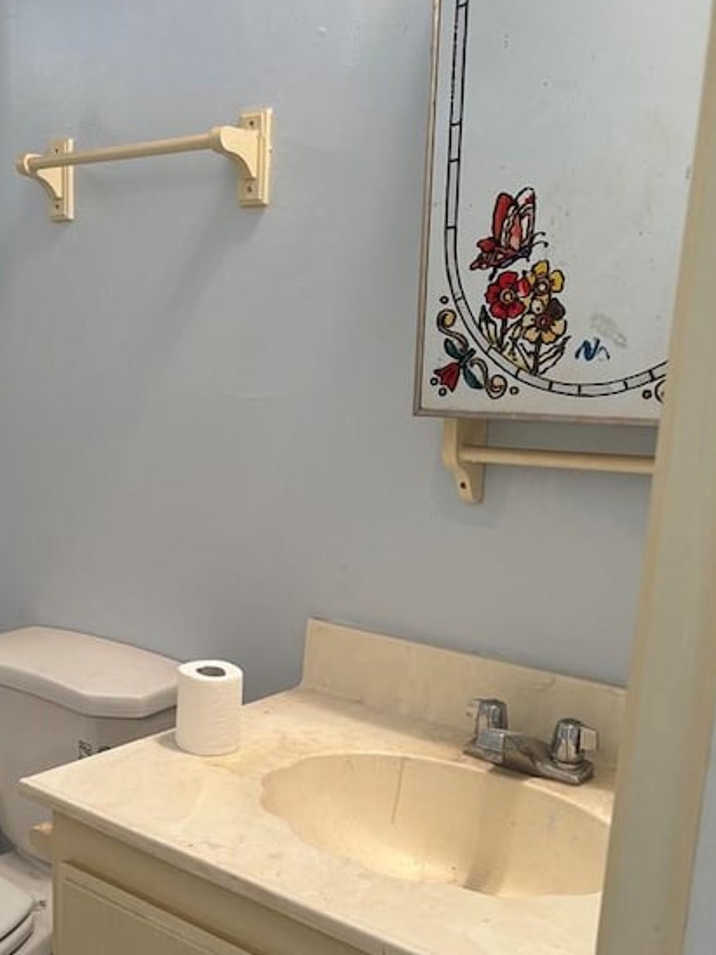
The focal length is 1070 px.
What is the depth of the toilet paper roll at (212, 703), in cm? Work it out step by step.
Endpoints: (208, 660), (208, 756)
Actual size ~ 11.6 cm
Size in pixels = 756 - 660 = 96 px
Depth = focal length * actual size / size in pixels = 1070 * 11.6 / 96 = 129.3 cm
